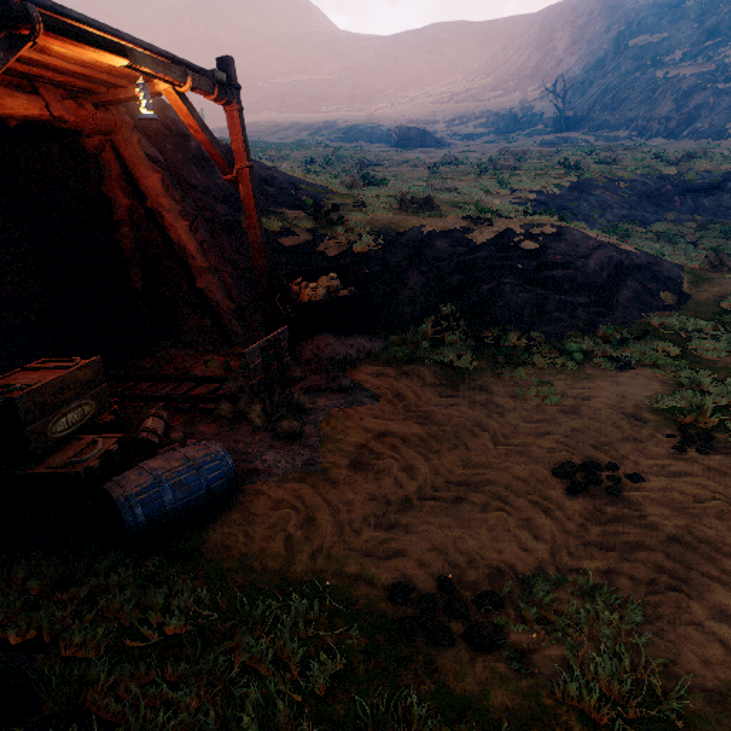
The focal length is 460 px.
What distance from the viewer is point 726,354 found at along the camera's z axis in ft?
25.0

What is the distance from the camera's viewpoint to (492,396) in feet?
22.3

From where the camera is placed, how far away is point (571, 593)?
3434mm

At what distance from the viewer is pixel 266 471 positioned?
491 cm

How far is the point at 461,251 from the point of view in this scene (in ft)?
31.7

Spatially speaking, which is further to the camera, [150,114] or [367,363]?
[367,363]

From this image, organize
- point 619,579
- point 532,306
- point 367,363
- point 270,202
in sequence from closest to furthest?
point 619,579
point 367,363
point 532,306
point 270,202

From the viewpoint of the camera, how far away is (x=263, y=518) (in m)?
4.29

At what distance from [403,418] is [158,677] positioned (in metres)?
4.00

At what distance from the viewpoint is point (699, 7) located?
5479 cm

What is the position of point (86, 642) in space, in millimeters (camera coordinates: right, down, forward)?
(-1721, 1695, 2868)

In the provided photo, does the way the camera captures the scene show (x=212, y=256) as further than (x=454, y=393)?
Yes

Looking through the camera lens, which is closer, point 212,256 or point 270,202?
point 212,256

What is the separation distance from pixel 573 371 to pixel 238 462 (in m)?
5.52

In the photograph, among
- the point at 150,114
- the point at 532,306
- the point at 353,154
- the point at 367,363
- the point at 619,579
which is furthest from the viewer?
the point at 353,154

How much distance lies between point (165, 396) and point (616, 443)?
5734 mm

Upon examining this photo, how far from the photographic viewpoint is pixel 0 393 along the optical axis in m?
3.87

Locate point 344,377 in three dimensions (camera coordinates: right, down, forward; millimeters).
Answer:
(-312, 166, 6930)

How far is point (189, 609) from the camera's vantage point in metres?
3.30

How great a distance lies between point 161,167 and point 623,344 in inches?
365

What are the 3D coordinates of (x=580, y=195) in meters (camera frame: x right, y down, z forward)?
(9.79, -7.77, 20.42)

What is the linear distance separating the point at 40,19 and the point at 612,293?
1014 centimetres

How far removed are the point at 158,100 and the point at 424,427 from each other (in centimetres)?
1030
